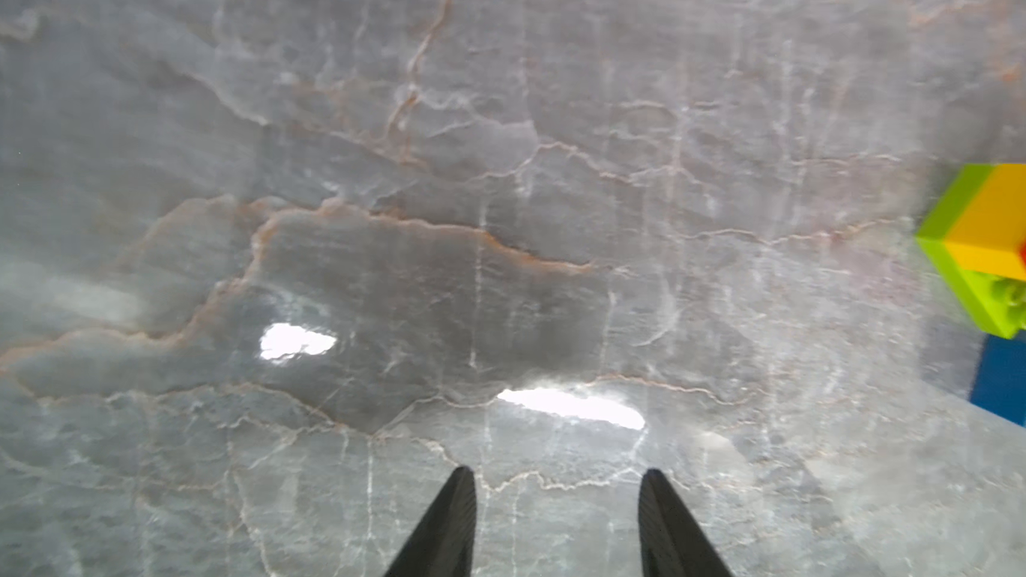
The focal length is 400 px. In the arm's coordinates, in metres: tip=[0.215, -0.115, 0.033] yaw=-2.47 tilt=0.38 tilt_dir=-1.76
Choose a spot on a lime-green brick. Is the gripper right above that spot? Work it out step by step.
Lime-green brick: pixel (992, 296)
Going straight down, the gripper lands at: (525, 424)
Error right in the image ~ 0.175 m
Error up in the image ~ 0.026 m
Image right, in the arm's axes = (cos(yaw), sin(yaw)) = (cos(-2.47), sin(-2.47)) = (-0.783, -0.622)
Image up, in the arm's axes = (-sin(yaw), cos(yaw)) = (0.622, -0.783)
Move = error right * image right + error up * image up = 0.175 * (-0.783, -0.622) + 0.026 * (0.622, -0.783) = (-0.121, -0.129) m
Goal = tip + move = (0.215, -0.115) + (-0.121, -0.129) = (0.094, -0.244) m
Distance to move = sqrt((-0.121)**2 + (-0.129)**2) = 0.177 m
Lined up (within 0.02 m)? 0.177 >= 0.02, so no
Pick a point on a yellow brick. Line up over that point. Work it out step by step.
Yellow brick: pixel (1019, 194)
Going straight down, the gripper lands at: (525, 424)
Error right in the image ~ 0.160 m
Error up in the image ~ 0.061 m
Image right, in the arm's axes = (cos(yaw), sin(yaw)) = (cos(-2.47), sin(-2.47)) = (-0.783, -0.622)
Image up, in the arm's axes = (-sin(yaw), cos(yaw)) = (0.622, -0.783)
Move = error right * image right + error up * image up = 0.160 * (-0.783, -0.622) + 0.061 * (0.622, -0.783) = (-0.087, -0.147) m
Goal = tip + move = (0.215, -0.115) + (-0.087, -0.147) = (0.128, -0.262) m
Distance to move = sqrt((-0.087)**2 + (-0.147)**2) = 0.171 m
Lined up before the move (within 0.02 m)? 0.171 >= 0.02, so no
